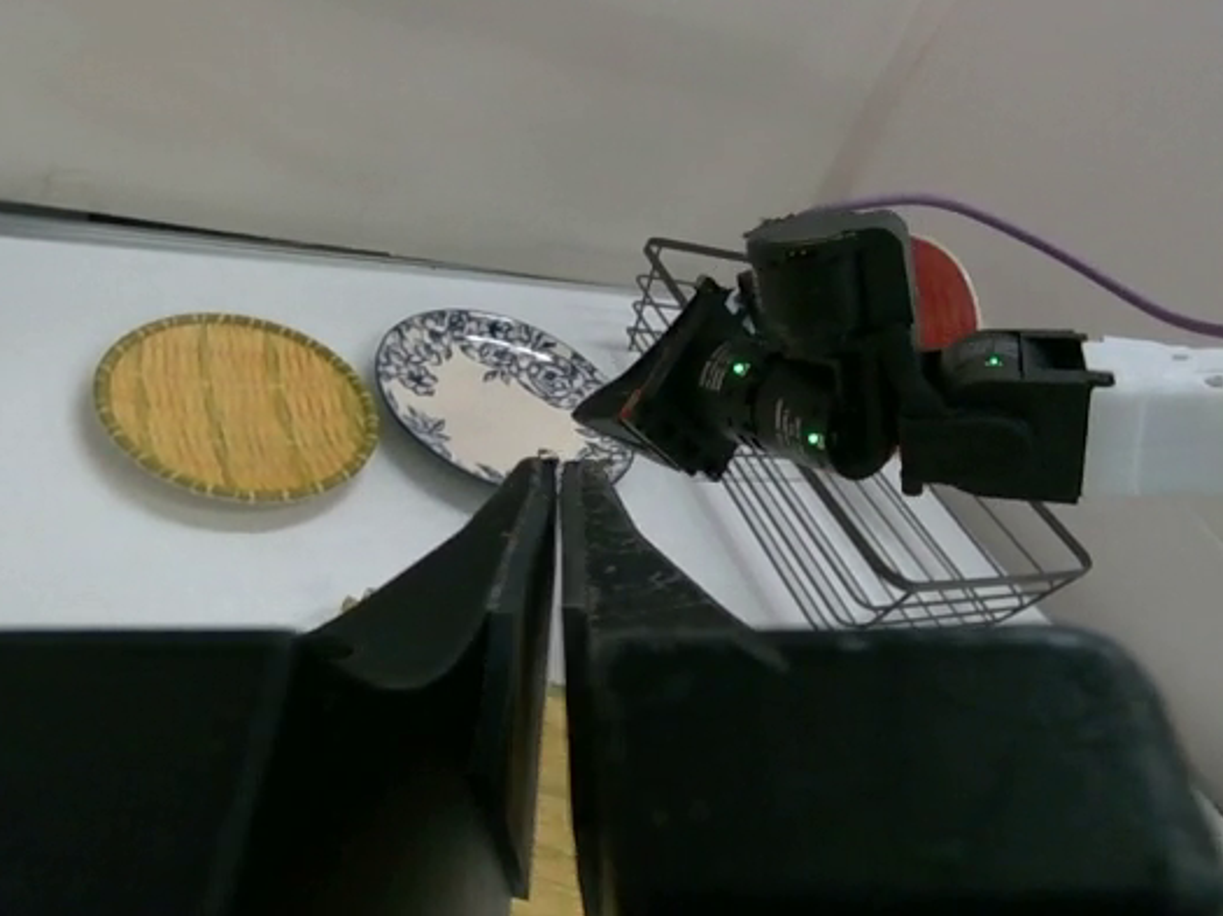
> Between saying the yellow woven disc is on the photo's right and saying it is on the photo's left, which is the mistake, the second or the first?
The first
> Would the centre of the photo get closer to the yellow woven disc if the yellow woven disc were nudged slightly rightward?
Yes
